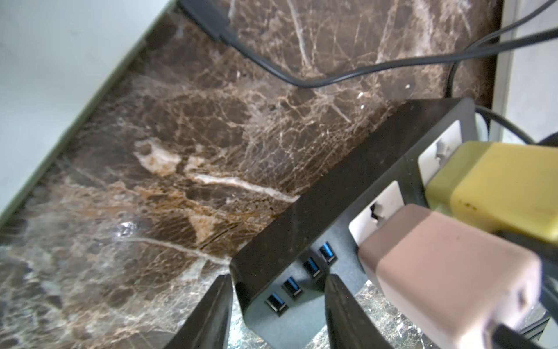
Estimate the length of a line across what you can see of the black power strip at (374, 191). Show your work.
Real span ~ 15.1 cm
Endpoints: (247, 324), (464, 98)
Apparent span = sqrt((464 - 247)**2 + (324 - 98)**2) = 313 px
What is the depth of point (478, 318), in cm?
6.0
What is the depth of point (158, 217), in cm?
8.8
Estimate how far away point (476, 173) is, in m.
0.09
